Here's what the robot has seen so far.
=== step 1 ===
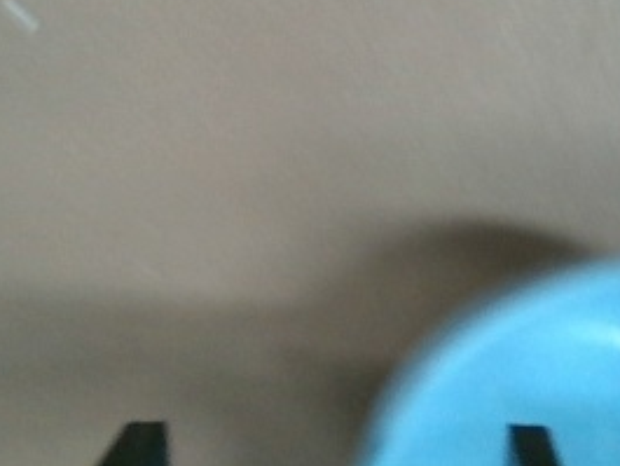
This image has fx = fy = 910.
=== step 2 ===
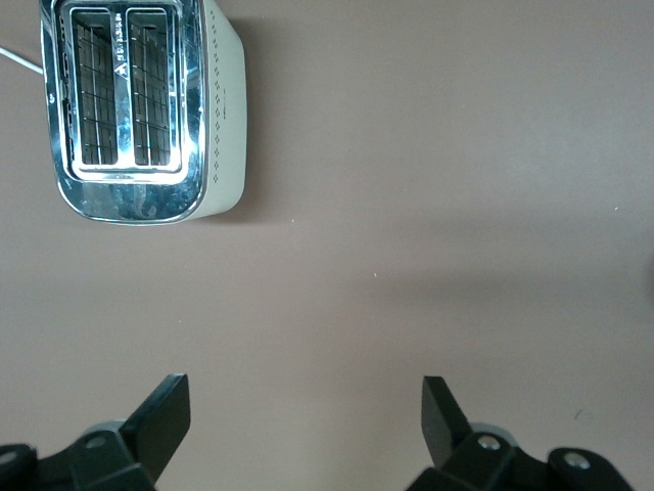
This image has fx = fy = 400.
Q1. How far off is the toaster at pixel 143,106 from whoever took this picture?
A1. About 39.4 cm.

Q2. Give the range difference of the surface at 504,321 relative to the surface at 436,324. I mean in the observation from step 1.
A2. About -3.5 cm.

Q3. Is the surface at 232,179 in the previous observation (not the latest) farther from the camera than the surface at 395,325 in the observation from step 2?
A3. No.

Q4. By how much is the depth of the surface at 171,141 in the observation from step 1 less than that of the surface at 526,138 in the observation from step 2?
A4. 31.1 cm.

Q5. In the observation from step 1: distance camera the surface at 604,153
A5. About 22.9 cm.

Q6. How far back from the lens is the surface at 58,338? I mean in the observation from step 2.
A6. About 60.2 cm.

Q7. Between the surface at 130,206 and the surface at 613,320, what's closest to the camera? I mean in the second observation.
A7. The surface at 130,206.

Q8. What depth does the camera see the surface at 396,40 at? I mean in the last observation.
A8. About 51.7 cm.

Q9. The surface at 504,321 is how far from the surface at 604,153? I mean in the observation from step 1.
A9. About 6.0 cm.

